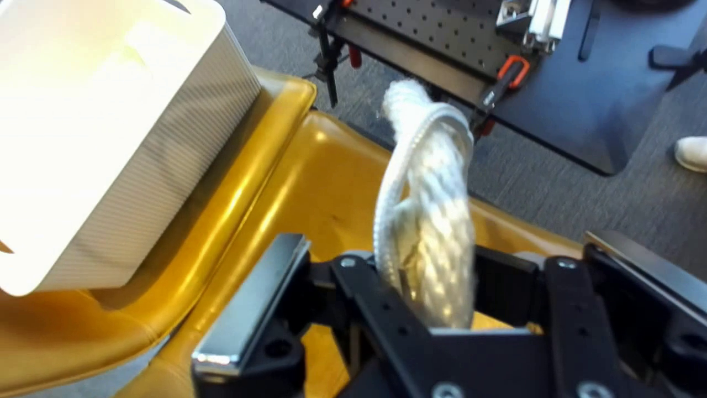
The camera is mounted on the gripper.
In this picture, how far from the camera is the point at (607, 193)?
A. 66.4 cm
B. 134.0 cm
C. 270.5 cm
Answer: B. 134.0 cm
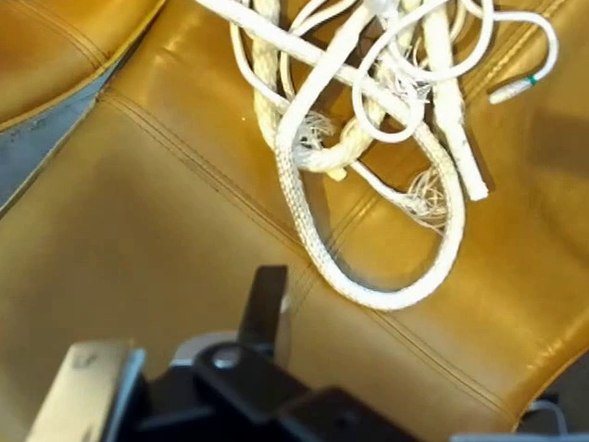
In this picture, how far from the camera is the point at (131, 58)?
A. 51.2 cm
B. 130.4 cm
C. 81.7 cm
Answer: A. 51.2 cm
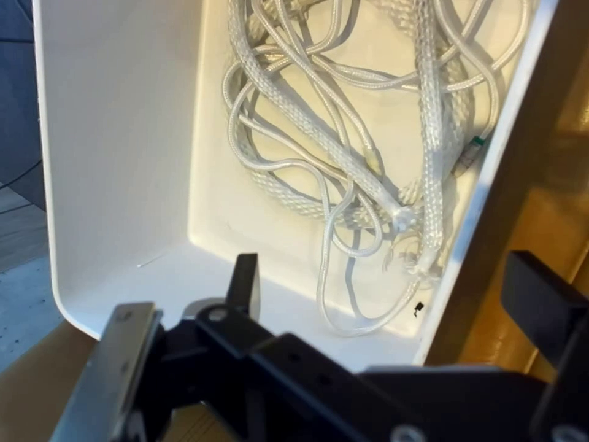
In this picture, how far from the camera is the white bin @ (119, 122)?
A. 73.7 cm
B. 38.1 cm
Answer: B. 38.1 cm
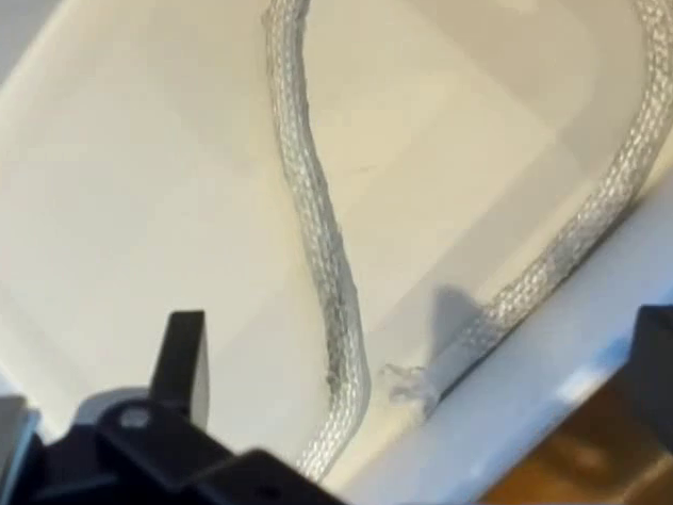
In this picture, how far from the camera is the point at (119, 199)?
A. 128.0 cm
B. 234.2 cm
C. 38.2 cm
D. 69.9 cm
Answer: C. 38.2 cm
